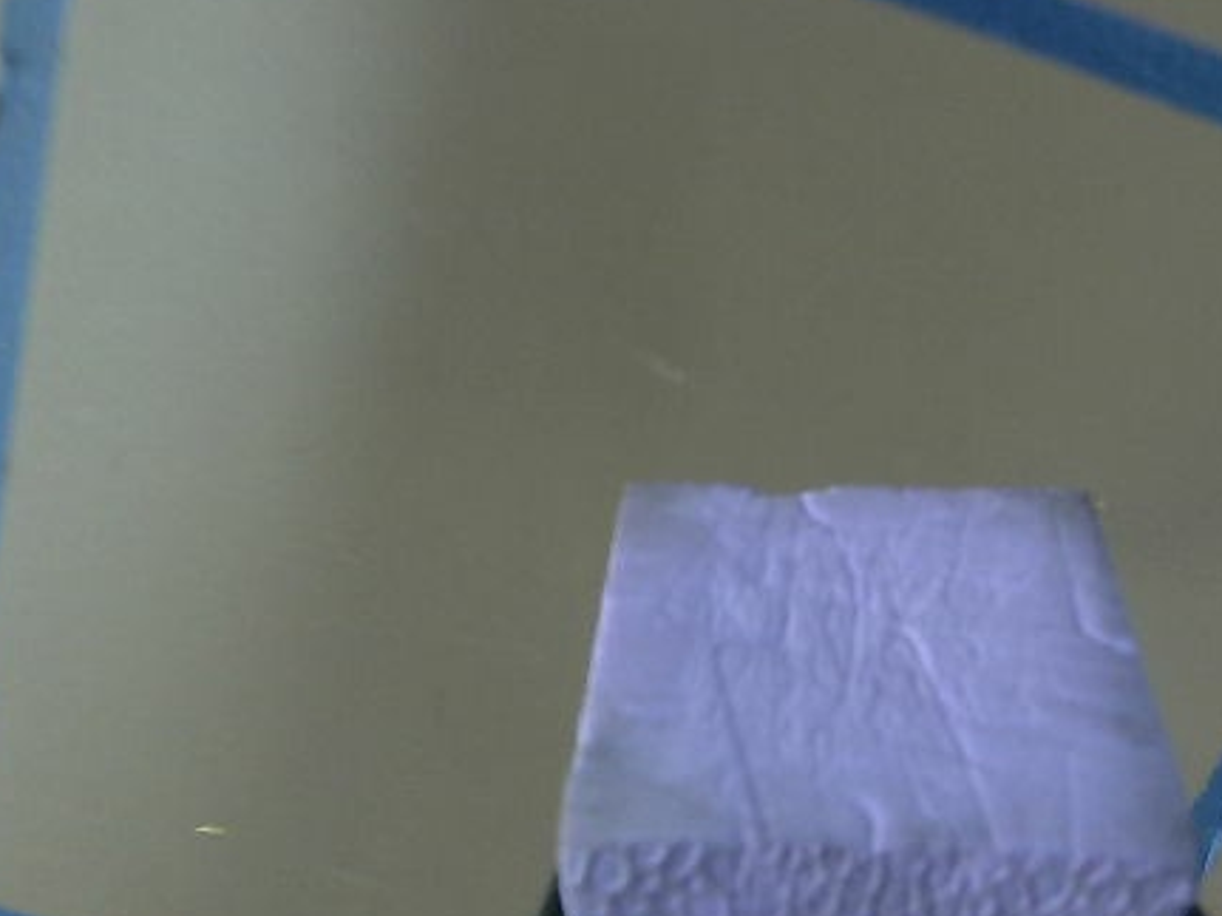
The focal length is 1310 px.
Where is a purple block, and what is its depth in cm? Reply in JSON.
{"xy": [883, 838], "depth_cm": 11.6}
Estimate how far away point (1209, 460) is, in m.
0.230
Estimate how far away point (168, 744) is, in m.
0.258
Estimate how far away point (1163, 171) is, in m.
0.211
